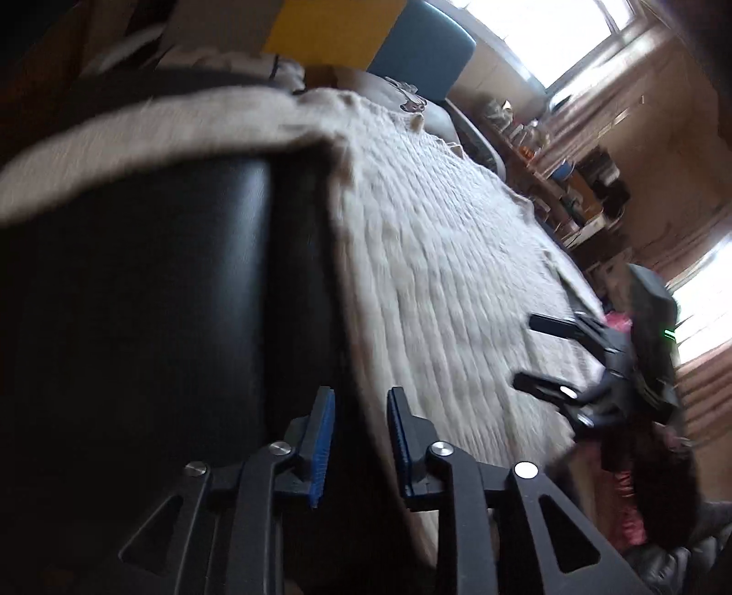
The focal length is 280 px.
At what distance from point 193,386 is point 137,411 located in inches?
1.24

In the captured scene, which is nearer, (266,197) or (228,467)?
(228,467)

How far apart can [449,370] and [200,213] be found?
19.0cm

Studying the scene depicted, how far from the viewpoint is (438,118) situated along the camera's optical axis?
78.1cm

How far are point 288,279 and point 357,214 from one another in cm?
7.5

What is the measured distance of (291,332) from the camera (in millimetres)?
145

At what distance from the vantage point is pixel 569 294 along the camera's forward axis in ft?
1.499

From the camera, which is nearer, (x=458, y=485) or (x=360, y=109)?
(x=458, y=485)

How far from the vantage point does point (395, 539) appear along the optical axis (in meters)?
0.116

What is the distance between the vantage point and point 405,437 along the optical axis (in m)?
0.087

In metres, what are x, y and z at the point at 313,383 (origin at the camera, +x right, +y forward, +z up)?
(-0.024, 0.138, -0.032)

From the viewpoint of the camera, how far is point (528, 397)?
0.708 feet

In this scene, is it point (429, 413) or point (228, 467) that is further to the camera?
point (429, 413)

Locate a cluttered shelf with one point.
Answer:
(571, 183)

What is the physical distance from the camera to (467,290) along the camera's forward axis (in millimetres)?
232

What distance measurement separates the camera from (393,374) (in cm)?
15.2

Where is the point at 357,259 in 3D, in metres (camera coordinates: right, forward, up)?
(-0.002, 0.173, 0.037)

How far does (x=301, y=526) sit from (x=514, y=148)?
1547mm
